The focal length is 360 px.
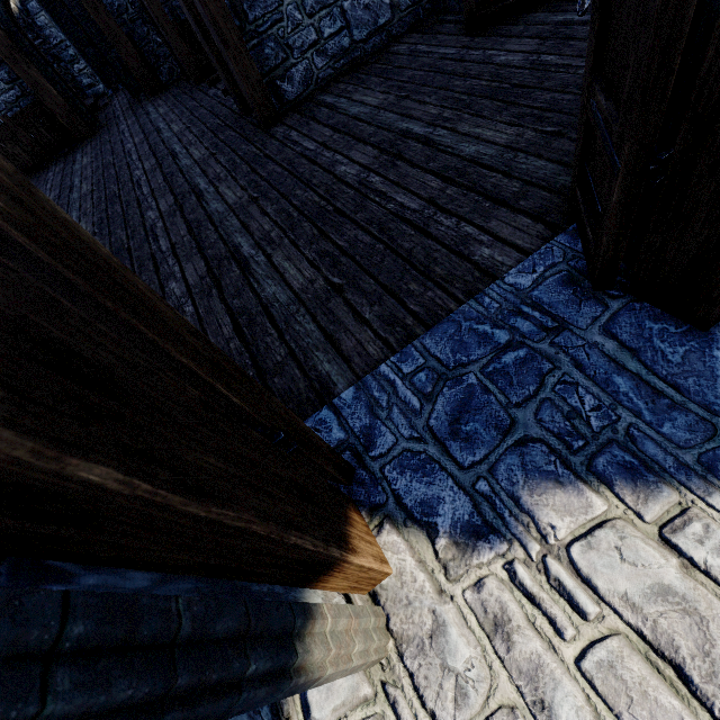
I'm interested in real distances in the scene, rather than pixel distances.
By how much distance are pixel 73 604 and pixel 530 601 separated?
1.38 metres

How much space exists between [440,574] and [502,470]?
0.49 meters

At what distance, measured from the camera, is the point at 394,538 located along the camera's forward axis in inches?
60.6

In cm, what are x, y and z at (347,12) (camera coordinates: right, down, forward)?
(-17, -459, 476)

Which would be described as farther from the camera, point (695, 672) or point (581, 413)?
point (581, 413)

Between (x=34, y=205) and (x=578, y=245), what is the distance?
233cm

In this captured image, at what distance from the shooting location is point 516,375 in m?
1.75

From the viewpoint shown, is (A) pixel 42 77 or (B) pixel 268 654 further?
(A) pixel 42 77

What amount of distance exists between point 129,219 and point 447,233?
4.50m

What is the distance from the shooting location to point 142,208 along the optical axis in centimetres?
492

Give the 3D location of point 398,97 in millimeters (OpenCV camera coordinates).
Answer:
(433, -2927, 4012)

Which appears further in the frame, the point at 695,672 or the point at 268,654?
the point at 695,672

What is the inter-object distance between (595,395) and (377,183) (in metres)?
2.50

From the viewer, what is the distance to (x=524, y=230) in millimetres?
2264

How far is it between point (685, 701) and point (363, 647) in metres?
0.93

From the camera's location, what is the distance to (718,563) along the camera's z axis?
1163 mm

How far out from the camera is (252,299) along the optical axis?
9.40ft

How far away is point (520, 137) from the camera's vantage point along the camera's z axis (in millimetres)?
2812

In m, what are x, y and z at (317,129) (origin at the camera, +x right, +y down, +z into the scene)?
(-0.50, -2.75, 4.30)

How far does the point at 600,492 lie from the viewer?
54.2 inches

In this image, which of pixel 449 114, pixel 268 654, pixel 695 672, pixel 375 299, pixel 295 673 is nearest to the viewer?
pixel 268 654

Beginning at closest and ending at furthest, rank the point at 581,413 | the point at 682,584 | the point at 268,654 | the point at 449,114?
the point at 268,654 < the point at 682,584 < the point at 581,413 < the point at 449,114

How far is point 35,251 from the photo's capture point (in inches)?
23.9
